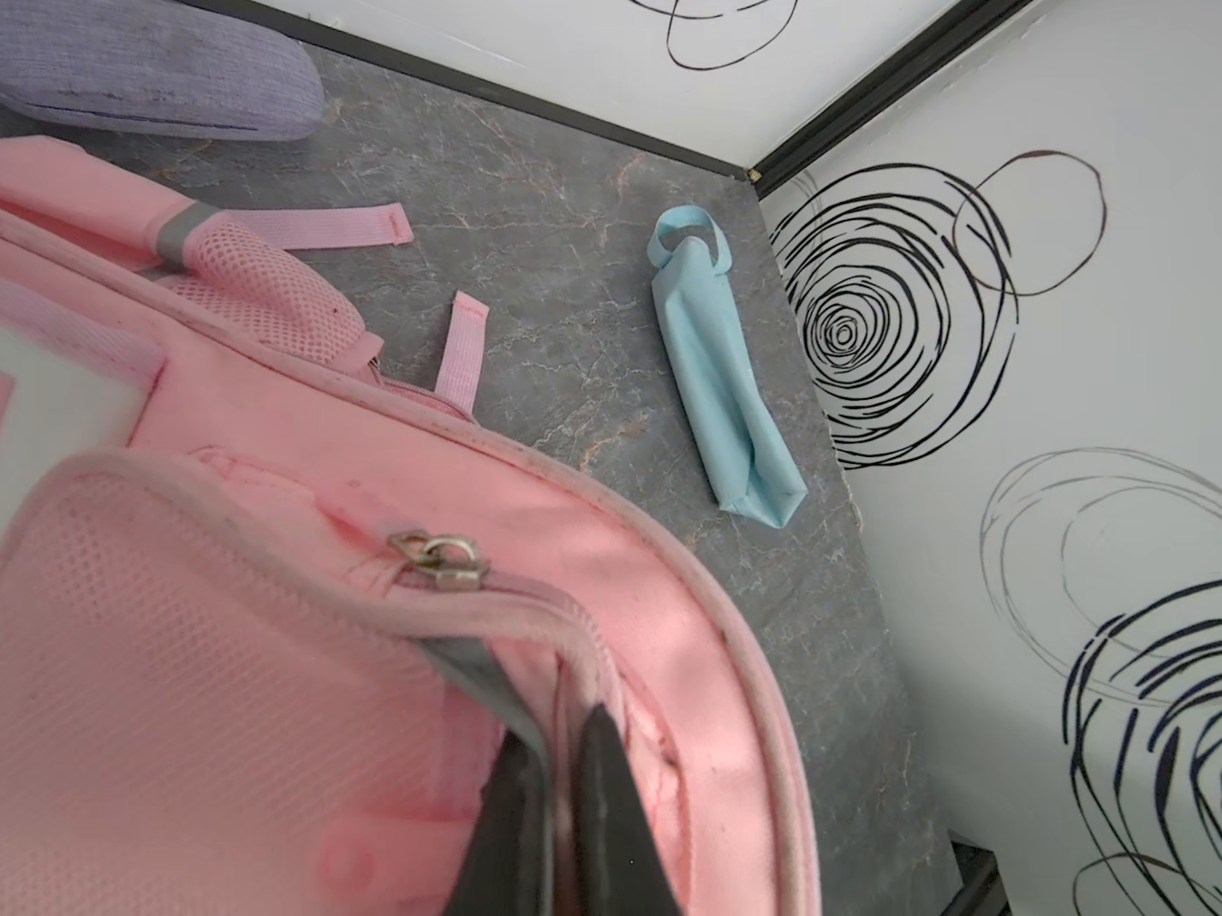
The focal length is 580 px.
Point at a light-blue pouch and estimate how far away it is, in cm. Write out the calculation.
Position in the image: (753, 472)
Endpoints: (668, 210), (770, 524)
Span in pixels = √((770 - 668)² + (524 - 210)²) = 330 px
Real span ≈ 26.5 cm
Depth = focal length · real span / span in pixels = 580 · 26.5 / 330 = 46.6 cm
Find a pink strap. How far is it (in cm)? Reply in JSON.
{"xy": [467, 329], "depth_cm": 40.1}
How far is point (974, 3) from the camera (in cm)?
54.2
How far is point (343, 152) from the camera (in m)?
0.388
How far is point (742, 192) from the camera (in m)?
0.670
